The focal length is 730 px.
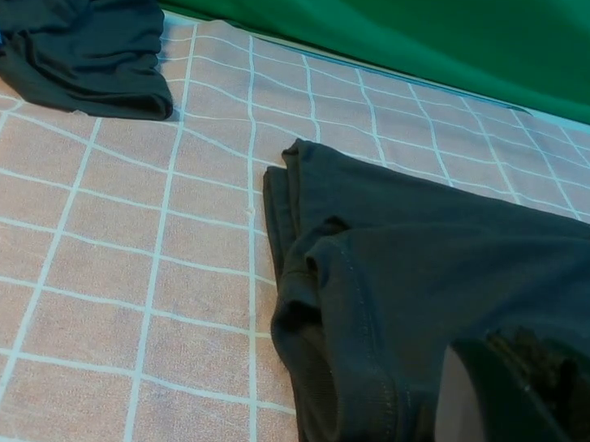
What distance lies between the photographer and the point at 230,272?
361 mm

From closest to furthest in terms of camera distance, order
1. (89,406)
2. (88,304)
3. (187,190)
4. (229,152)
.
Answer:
(89,406), (88,304), (187,190), (229,152)

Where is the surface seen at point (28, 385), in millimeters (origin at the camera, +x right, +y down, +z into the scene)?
(-99, 61, 267)

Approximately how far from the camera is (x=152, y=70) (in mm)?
493

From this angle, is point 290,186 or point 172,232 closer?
point 172,232

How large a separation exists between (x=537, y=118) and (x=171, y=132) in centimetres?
36.2

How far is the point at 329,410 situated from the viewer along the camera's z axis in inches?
11.62

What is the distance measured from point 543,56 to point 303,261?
0.410m

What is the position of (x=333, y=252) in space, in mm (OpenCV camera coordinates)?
(18, 15, 345)

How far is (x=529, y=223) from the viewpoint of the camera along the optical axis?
1.585 ft

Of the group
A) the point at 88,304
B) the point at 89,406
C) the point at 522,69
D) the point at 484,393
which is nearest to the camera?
the point at 484,393

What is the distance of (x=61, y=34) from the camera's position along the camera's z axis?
487mm

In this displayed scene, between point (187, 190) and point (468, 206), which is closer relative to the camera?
point (187, 190)

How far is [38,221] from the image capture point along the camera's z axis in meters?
0.342

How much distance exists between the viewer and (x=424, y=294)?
1.149 feet

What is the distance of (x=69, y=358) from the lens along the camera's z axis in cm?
28.4

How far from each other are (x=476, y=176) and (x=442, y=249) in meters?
0.176

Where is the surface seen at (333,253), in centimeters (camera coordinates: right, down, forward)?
(1.8, 1.5, 34.4)

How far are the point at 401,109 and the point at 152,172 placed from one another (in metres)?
0.249

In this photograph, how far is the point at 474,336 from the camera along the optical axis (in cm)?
34.1

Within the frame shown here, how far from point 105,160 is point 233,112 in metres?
0.122

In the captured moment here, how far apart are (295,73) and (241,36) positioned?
5.8cm

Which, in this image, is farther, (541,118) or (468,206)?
(541,118)
